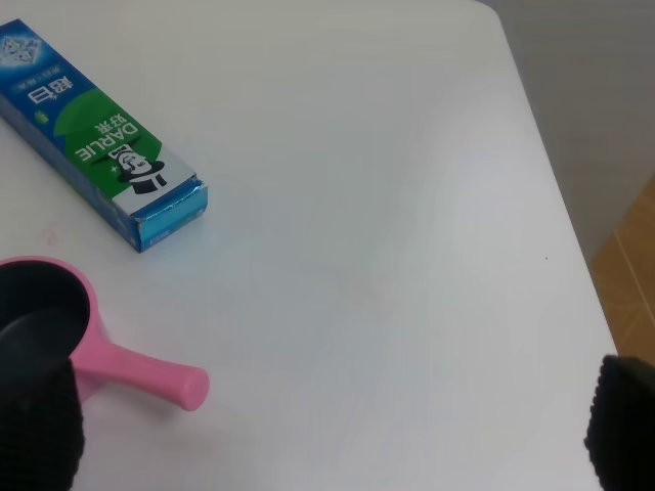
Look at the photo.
What depth does the camera see the box near (126, 173) at? I need it in centimeters. Digits only. 42.9
How much left-right adjustment before the fingers are lined up with the box near (126, 173)? I need it in centimeters. Digits only. Positive means right. -13.2
